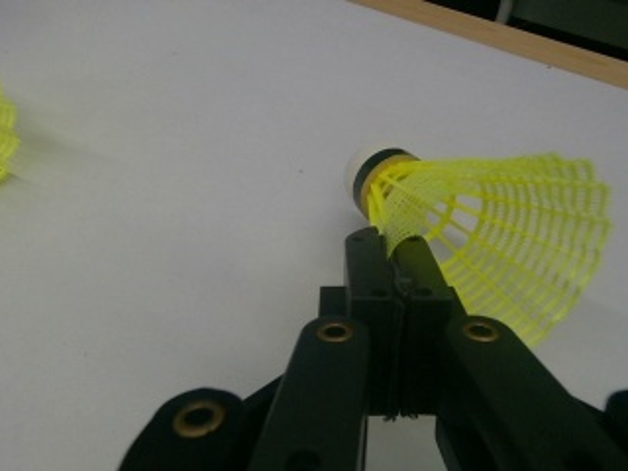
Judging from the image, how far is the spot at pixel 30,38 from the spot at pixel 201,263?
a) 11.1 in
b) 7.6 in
b
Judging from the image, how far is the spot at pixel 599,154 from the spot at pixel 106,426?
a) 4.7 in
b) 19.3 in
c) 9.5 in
c
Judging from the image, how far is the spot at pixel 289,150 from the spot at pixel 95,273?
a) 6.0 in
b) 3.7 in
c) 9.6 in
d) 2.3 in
b
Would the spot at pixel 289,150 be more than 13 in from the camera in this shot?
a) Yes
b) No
b
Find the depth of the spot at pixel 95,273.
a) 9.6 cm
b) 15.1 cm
b
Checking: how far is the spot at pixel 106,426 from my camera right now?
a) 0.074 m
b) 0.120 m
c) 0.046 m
b
